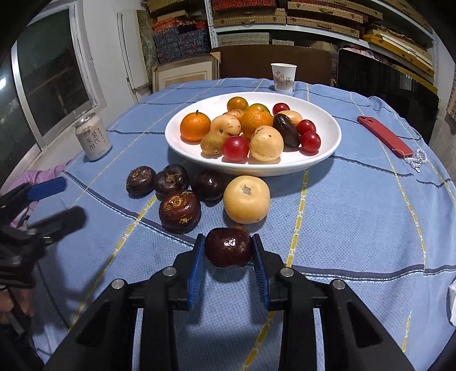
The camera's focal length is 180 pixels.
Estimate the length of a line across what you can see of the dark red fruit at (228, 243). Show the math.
Physical span ≈ 2.7 cm
Edge pixels: (228, 227), (229, 268)
Apparent span = sqrt((229 - 228)^2 + (268 - 227)^2) = 41 px
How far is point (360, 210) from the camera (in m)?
0.151
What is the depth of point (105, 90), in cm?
91.9
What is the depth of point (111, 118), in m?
1.076
